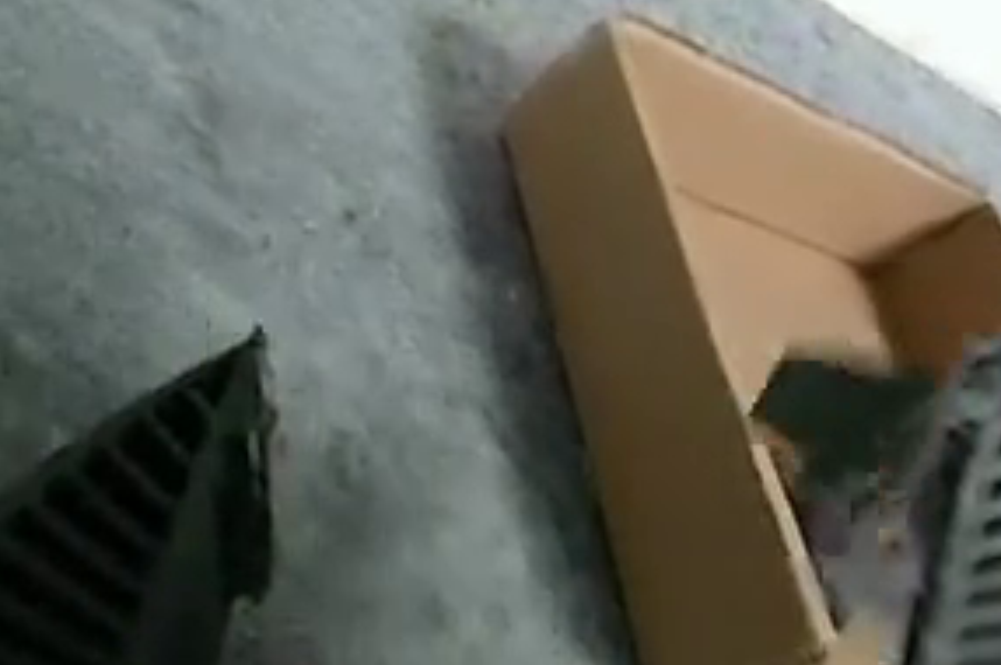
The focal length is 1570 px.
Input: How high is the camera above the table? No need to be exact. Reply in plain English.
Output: The lens's height over the table is 185 mm.
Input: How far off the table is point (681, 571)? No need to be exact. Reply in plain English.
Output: Measured up from the table, point (681, 571) is at 16 mm.
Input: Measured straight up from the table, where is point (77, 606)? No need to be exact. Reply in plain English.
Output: Relative to the table, the height of point (77, 606) is 101 mm.
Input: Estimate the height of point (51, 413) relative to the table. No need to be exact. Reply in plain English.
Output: Relative to the table, the height of point (51, 413) is 0 mm.
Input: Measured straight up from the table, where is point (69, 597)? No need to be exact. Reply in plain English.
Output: Point (69, 597) is 101 mm above the table.
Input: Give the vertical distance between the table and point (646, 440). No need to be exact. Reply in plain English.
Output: Measured up from the table, point (646, 440) is at 17 mm.
